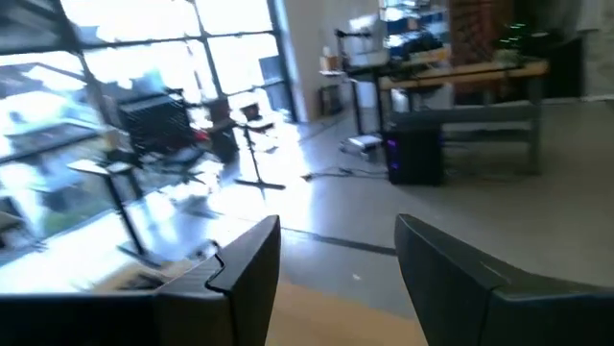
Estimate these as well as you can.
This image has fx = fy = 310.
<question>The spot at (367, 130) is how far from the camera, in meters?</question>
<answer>4.068 meters.</answer>
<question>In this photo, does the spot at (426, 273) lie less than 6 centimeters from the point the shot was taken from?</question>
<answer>Nope.</answer>
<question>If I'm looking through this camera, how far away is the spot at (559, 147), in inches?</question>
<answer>112.5 inches.</answer>
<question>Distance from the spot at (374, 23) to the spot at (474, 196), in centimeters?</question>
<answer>198.2 centimeters.</answer>
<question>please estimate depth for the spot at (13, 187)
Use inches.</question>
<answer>109.7 inches.</answer>
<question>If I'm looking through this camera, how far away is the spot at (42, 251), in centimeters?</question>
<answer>280.3 centimeters.</answer>
